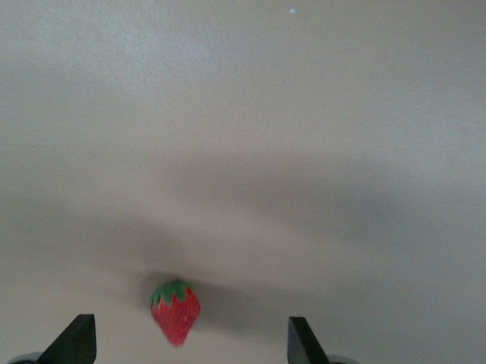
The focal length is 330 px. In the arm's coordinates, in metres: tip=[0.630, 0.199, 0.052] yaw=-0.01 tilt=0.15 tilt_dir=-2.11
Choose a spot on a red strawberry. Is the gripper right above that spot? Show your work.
Red strawberry: pixel (174, 300)
Where the gripper would land: (205, 274)
Gap right in the picture ≈ -0.018 m
Gap up in the picture ≈ -0.008 m
Picture right, in the arm's axes = (cos(yaw), sin(yaw)) = (cos(-0.01), sin(-0.01)) = (1.000, -0.010)
Picture up, in the arm's axes = (-sin(yaw), cos(yaw)) = (0.010, 1.000)
Move = gap right * picture right + gap up * picture up = -0.018 * (1.000, -0.010) + (-0.008) * (0.010, 1.000) = (-0.018, -0.008) m
Goal = tip + move = (0.630, 0.199) + (-0.018, -0.008) = (0.612, 0.191) m
Length of the move = sqrt((-0.018)^2 + (-0.008)^2) = 0.01970 m
Lined up (within 0.02 m)? 0.01970 < 0.02, so yes
